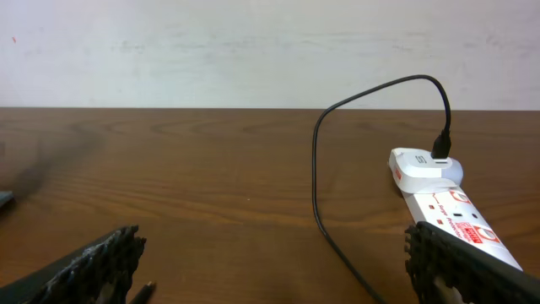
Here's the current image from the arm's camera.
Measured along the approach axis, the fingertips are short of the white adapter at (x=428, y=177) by 0.20 m.
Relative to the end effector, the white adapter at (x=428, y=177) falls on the right.
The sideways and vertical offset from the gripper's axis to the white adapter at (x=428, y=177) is 0.18 m to the right and 0.08 m down.
